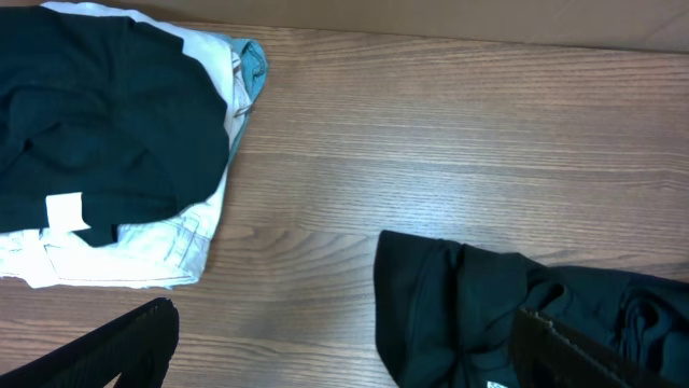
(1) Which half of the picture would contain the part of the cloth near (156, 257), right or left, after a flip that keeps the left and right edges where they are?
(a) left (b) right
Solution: a
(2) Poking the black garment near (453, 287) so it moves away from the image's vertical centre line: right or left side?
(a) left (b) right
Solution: a
